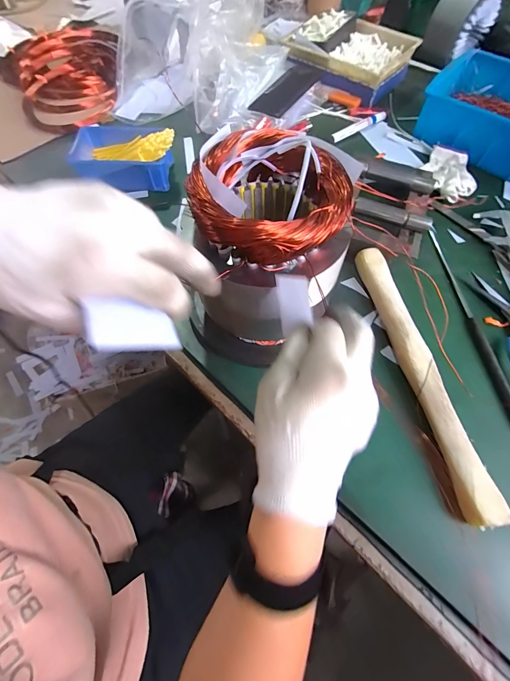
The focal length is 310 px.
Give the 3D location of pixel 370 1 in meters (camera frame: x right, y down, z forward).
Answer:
(0.346, -1.022, 0.860)

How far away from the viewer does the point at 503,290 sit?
431 mm

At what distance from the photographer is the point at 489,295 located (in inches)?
16.78

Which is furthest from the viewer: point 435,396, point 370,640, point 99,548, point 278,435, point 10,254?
point 370,640

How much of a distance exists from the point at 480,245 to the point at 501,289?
0.292 feet

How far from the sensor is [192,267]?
18.2 cm

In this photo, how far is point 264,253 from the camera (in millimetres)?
224

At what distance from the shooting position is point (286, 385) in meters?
0.191

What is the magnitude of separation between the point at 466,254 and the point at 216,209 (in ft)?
1.390

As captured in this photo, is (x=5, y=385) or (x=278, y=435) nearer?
(x=278, y=435)

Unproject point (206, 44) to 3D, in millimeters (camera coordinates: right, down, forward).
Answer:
(-105, -640, 623)

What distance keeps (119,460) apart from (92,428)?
0.272 feet

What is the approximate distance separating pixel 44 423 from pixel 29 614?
1.145m

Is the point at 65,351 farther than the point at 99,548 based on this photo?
Yes

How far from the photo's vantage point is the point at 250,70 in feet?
2.087

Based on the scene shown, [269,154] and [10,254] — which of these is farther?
[269,154]

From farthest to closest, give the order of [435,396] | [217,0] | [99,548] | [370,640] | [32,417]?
1. [32,417]
2. [370,640]
3. [217,0]
4. [99,548]
5. [435,396]

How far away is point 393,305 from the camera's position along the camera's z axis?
380 mm

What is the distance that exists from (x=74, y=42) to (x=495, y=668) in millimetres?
1224

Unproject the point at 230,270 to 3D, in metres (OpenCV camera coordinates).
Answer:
(-0.020, -0.059, 0.253)

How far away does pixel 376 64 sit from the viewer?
24.28 inches

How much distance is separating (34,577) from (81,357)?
0.852 meters

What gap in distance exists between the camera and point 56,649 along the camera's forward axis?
20.9 centimetres
